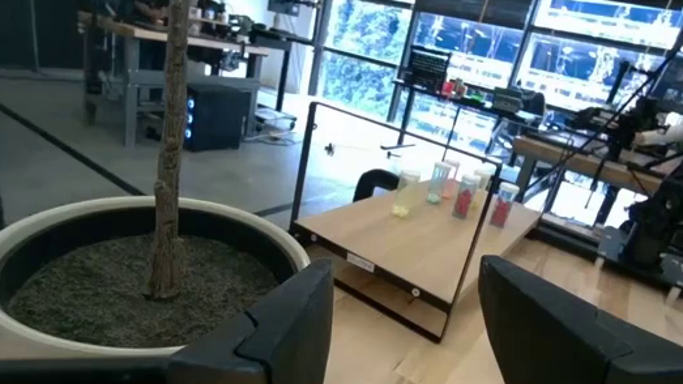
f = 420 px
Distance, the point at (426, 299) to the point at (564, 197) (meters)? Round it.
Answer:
2.4 m
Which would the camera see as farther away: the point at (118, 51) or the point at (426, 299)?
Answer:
the point at (118, 51)
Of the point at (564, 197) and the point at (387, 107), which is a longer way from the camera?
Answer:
the point at (387, 107)
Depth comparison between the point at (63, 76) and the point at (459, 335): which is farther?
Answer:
the point at (63, 76)
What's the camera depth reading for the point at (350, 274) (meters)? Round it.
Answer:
0.4 m
